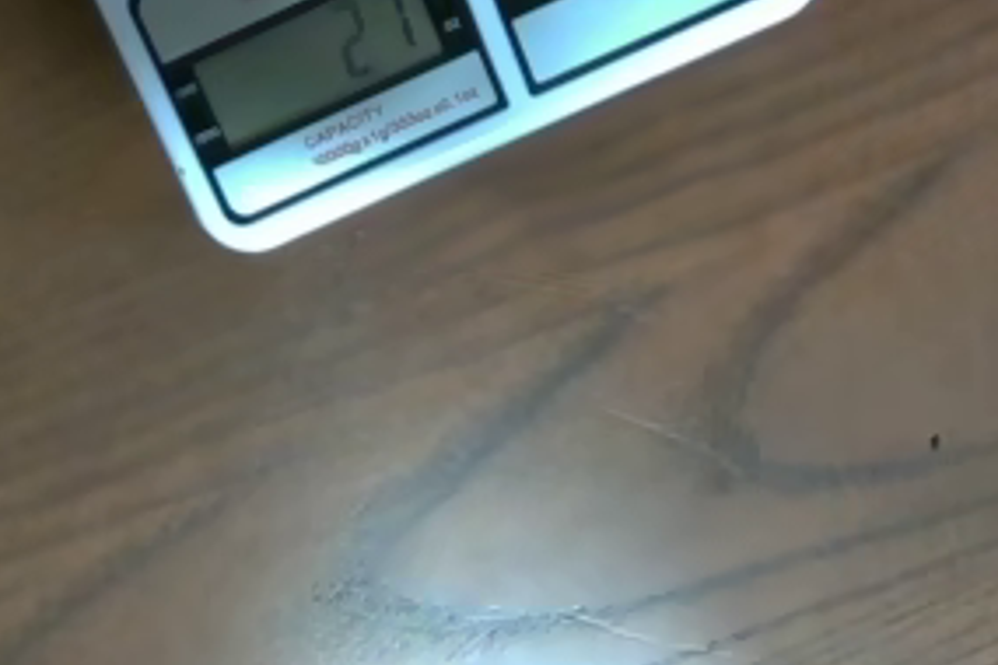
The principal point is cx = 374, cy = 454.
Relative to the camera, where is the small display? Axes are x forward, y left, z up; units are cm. (24.8, 0.5, 8.9)
